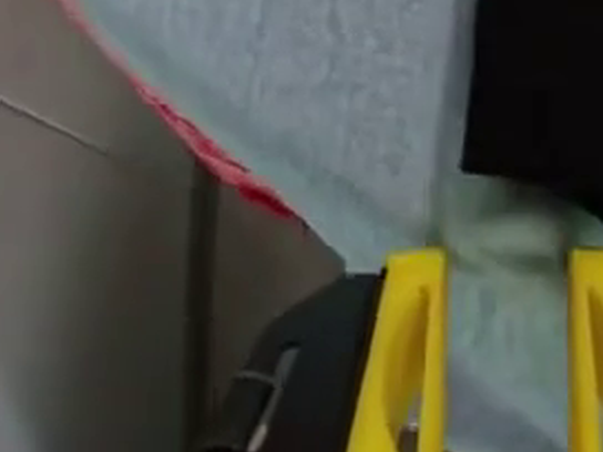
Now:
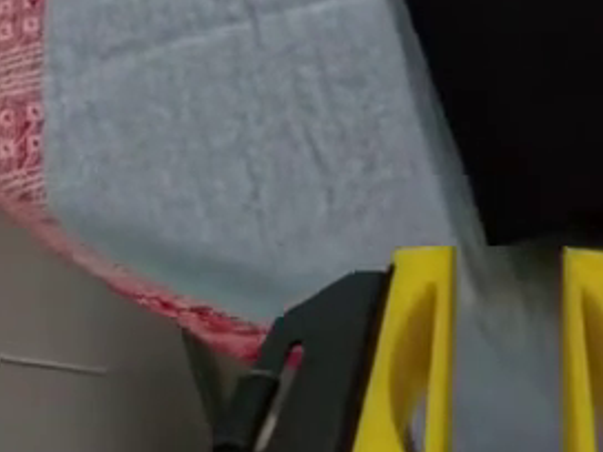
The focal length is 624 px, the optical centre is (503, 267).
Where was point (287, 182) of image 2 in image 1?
[295, 31]
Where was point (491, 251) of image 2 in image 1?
[463, 175]
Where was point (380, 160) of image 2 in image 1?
[393, 43]
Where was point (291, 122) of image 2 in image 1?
out of view
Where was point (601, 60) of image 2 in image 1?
out of view
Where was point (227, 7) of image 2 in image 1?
out of view
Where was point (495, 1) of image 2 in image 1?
out of view
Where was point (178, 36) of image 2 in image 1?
out of view
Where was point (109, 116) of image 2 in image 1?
out of view
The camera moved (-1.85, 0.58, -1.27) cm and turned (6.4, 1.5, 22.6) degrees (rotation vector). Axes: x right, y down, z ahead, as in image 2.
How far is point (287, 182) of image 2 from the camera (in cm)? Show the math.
Same point in image 1: (295, 31)
Lens distortion: too large to triangulate
Depth by eye ≈ 20.1 cm
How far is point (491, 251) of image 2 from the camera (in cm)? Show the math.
Same point in image 1: (463, 175)
Lens distortion: small
Without the rotation = (463, 175) rotated by (-6.4, -1.5, -22.6) degrees = (429, 269)
Disparity in x = 429 - 491 = -62 px
Pixels from centre = 429 - 503 = -74 px
Depth = (focal length · move right - pixels from centre · move ahead) / disparity = (624 · (-1.85) - (-74) · (-1.27)) / (-62) = (-1154.4 - 93.98) / (-62) = -1248.38 / (-62) = 20.1 cm
